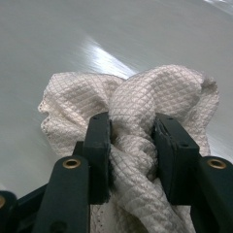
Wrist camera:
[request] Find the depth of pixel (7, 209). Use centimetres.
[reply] I'd say 6.2 centimetres.
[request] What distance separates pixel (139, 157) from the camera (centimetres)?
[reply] Maybe 10.4 centimetres.
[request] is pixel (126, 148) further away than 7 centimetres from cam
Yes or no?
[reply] yes
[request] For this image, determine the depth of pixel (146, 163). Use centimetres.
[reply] Somewhere near 10.3 centimetres.
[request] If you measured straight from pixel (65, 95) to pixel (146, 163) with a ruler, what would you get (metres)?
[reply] Somewhere around 0.100 metres.
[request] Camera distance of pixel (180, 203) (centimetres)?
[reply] I'd estimate 8.7 centimetres.
